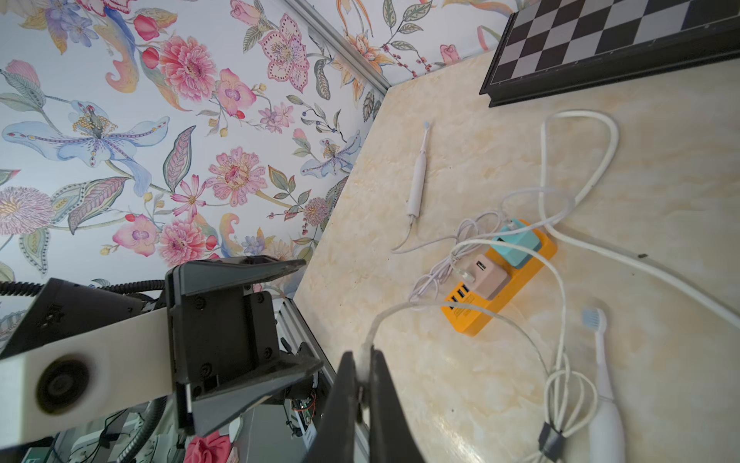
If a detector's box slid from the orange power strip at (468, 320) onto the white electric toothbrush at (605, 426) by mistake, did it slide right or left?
right
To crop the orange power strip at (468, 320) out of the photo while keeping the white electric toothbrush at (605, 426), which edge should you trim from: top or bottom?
top
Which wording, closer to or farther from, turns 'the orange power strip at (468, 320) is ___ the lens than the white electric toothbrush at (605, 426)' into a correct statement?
farther from
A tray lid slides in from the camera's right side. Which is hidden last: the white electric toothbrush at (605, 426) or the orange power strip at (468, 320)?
the orange power strip
